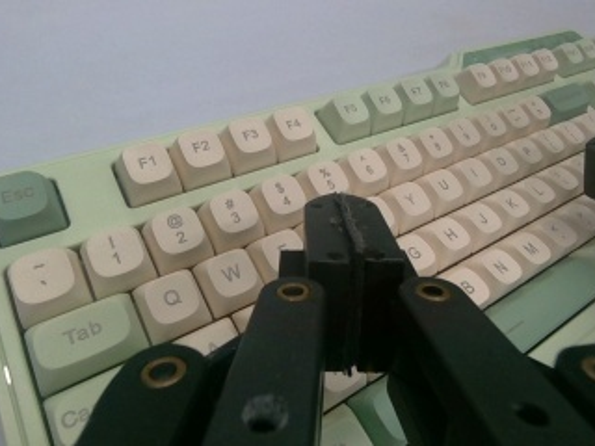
Prompt: Which one is less deep in the scene, pixel (430, 190) or pixel (129, 253)?
Response: Going with pixel (129, 253).

Prompt: Which is closer to where the photo was taken from, pixel (486, 236) or pixel (80, 49)?
Response: It looks like pixel (486, 236) is nearer.

Prompt: Determine the distance from pixel (80, 49) to pixel (129, 253).
Response: It's about 6.2 in.

Prompt: Tell which is farther away: pixel (281, 409) or pixel (478, 288).
Response: Pixel (478, 288), by depth.

Prompt: Length of the straight line joining pixel (430, 190) and pixel (281, 409)?
Response: About 5.1 in.

Prompt: How far does the camera sit from pixel (560, 188)?
Response: 7.1 in or so.

